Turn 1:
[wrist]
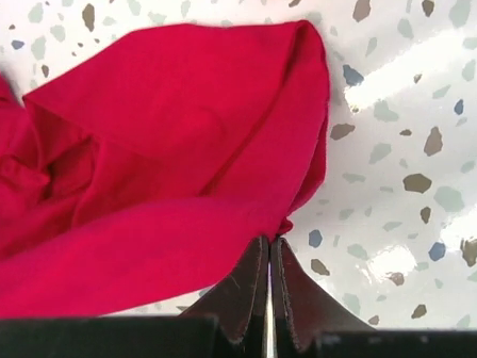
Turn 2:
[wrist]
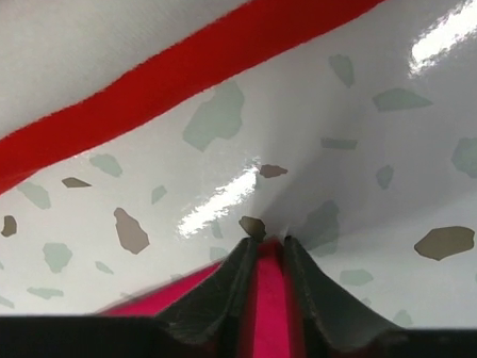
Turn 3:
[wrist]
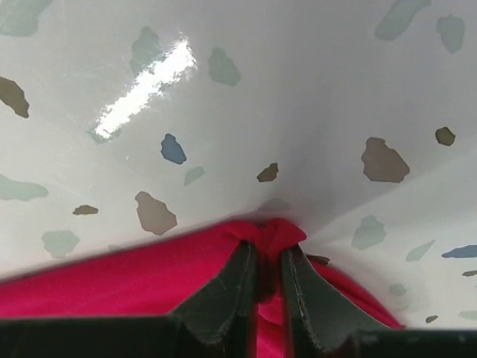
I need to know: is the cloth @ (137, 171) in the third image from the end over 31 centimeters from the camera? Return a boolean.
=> true
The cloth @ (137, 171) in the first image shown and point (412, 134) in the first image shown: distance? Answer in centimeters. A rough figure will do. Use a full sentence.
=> The straight-line distance between the cloth @ (137, 171) in the first image shown and point (412, 134) in the first image shown is 24 centimeters.
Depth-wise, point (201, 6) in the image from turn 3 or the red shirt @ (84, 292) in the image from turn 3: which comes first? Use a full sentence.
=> The nearer to the camera, of point (201, 6) in the image from turn 3 and the red shirt @ (84, 292) in the image from turn 3, is point (201, 6) in the image from turn 3.
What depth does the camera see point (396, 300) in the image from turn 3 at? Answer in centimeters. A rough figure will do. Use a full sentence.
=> The picture puts point (396, 300) in the image from turn 3 at a depth of 18 centimeters.
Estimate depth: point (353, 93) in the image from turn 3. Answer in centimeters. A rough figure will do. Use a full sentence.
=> The camera is separated from point (353, 93) in the image from turn 3 by 10 centimeters.
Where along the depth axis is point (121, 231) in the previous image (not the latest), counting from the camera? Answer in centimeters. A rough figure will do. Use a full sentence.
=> The camera sees point (121, 231) in the previous image (not the latest) at a depth of 16 centimeters.
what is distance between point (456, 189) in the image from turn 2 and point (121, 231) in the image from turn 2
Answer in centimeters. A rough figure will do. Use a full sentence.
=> Taking depth into account, point (456, 189) in the image from turn 2 and point (121, 231) in the image from turn 2 are 12 centimeters apart.
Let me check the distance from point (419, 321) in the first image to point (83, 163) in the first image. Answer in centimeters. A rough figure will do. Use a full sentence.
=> The actual distance between point (419, 321) in the first image and point (83, 163) in the first image is close to 33 centimeters.
